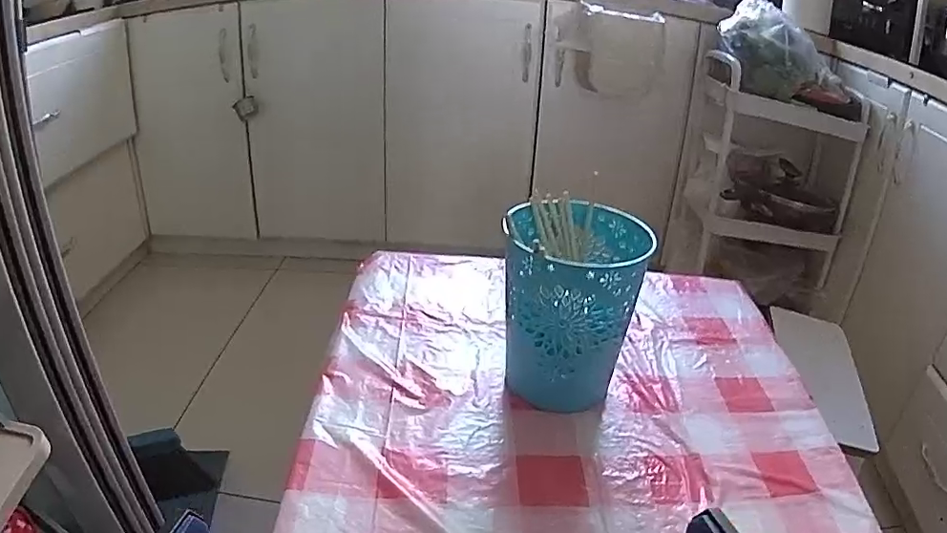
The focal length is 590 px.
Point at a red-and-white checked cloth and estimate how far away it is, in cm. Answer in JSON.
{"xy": [477, 494], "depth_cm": 44.1}
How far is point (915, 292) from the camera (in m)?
0.864
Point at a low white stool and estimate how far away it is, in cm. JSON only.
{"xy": [826, 379], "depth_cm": 82.5}
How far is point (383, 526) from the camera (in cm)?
41.0
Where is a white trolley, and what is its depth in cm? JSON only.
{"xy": [772, 232], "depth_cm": 113.3}
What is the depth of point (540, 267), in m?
0.441
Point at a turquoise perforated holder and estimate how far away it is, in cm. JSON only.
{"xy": [573, 305], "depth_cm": 44.8}
